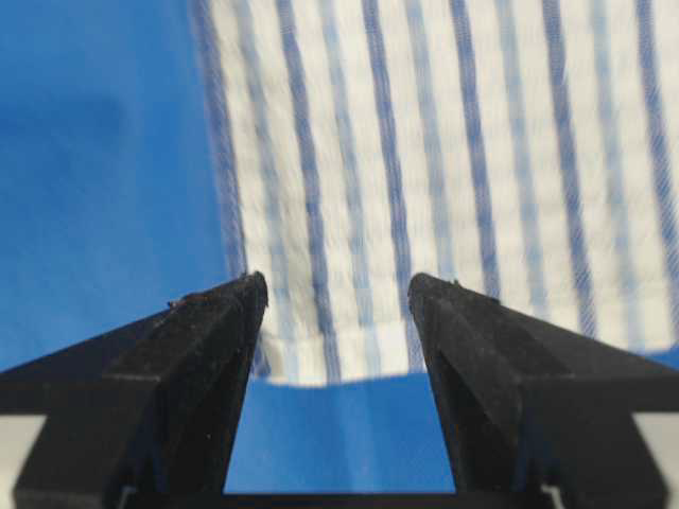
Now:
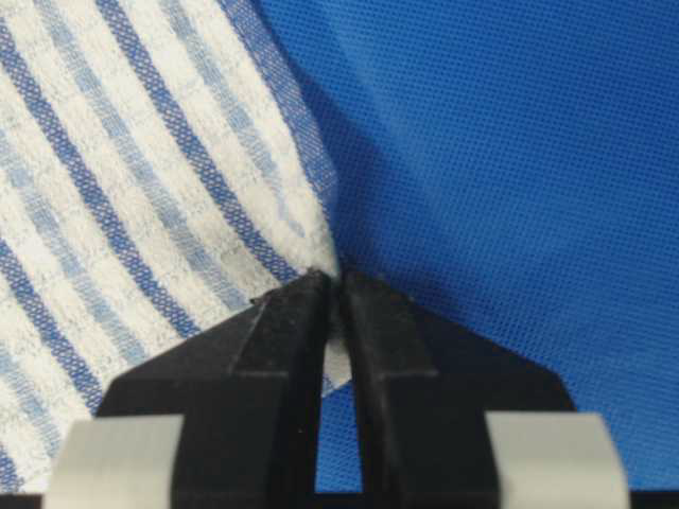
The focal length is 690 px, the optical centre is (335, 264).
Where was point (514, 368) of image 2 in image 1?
on the gripper
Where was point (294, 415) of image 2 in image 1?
on the gripper
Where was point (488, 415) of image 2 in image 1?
on the gripper
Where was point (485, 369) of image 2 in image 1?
on the gripper
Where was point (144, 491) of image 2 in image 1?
on the gripper
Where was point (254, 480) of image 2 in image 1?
on the gripper
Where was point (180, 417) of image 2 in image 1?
on the gripper
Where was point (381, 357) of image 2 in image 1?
on the gripper
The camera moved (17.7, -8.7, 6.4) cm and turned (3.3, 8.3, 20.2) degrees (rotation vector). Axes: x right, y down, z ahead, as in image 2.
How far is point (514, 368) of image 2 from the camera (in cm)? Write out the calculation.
Match in image 1: it moves with the camera, so can't triangulate
Depth ≈ 9.0 cm
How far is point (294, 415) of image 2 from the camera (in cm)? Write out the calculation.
Match in image 1: it moves with the camera, so can't triangulate
Depth ≈ 9.0 cm
